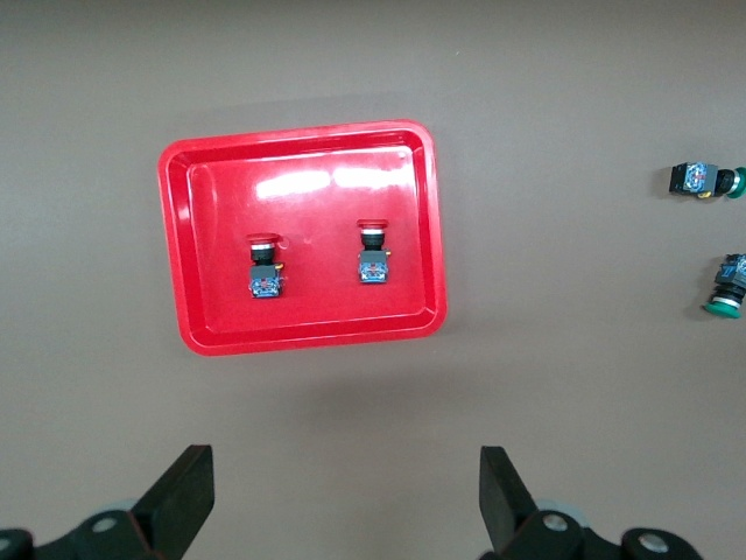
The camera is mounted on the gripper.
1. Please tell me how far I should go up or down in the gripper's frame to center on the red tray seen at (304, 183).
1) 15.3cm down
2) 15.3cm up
2)
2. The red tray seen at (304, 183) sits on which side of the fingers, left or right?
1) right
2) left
2)
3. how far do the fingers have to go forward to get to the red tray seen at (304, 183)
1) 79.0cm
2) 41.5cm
2)
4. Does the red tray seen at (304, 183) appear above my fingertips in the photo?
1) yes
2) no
1)
